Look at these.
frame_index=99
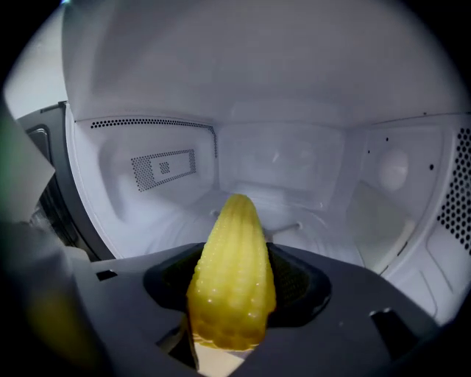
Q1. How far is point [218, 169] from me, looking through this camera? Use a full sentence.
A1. The camera is separated from point [218, 169] by 28.6 cm.

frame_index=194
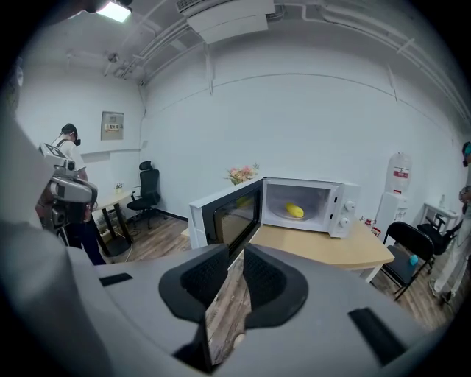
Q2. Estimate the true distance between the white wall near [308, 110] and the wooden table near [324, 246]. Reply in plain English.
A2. Straight-line distance, the white wall near [308, 110] to the wooden table near [324, 246]: 130.3 cm.

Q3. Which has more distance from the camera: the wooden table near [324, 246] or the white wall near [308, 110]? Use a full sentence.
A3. In this photo, of the white wall near [308, 110] and the wooden table near [324, 246], the more distant one is the white wall.

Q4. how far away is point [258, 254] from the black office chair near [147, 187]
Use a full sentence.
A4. The straight-line distance between the black office chair near [147, 187] and point [258, 254] is 247.8 cm.

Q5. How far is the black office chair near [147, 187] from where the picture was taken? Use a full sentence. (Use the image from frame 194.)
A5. From where the picture was taken, the black office chair near [147, 187] is about 183.4 cm away.

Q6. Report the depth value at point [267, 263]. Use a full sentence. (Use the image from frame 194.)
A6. The picture puts point [267, 263] at a depth of 7.0 cm.

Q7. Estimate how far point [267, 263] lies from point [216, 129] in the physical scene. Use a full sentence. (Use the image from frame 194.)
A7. The segment joining point [216, 129] and point [267, 263] has a length of 151.3 cm.

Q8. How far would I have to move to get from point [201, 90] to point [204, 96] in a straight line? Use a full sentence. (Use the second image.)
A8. distance from point [201, 90] to point [204, 96] is roughly 14.3 cm

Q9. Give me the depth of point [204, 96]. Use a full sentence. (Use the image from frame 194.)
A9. The distance from the camera to point [204, 96] is 125.9 cm.

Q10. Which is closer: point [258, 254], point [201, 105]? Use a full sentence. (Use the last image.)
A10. Of point [258, 254] and point [201, 105], nearest the camera position is point [258, 254].

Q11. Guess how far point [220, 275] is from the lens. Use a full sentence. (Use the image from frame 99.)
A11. The scene depth at point [220, 275] is 6.5 cm.

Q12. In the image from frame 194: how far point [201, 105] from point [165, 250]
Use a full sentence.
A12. A string stretched from point [201, 105] to point [165, 250] would measure 203.8 cm.

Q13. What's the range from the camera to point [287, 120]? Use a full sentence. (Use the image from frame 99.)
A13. The scene depth at point [287, 120] is 16.9 cm.

